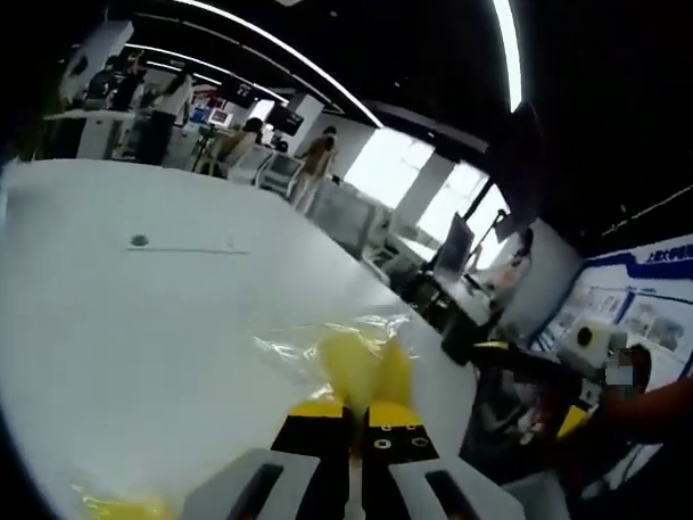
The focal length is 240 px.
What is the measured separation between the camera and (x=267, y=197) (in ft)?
3.204

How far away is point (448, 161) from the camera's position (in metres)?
3.896

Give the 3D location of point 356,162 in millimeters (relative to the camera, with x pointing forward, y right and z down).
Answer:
(4832, 201, -2086)

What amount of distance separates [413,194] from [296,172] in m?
2.303

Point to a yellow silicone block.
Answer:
[362, 368]

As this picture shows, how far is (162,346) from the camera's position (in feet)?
0.668

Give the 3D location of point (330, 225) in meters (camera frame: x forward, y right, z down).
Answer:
(1.398, -0.093, -0.199)

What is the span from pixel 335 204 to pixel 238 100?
2293mm

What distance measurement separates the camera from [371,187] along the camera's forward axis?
4.654m

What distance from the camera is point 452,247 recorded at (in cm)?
83.2

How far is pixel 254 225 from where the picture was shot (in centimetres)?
63.6

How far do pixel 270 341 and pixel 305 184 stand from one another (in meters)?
3.121

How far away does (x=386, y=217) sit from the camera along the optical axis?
3.891 m

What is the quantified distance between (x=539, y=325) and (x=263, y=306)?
13.300 feet

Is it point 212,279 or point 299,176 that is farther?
point 299,176

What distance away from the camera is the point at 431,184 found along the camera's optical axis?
4.075 meters

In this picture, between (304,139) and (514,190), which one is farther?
(304,139)

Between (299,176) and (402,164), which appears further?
(402,164)
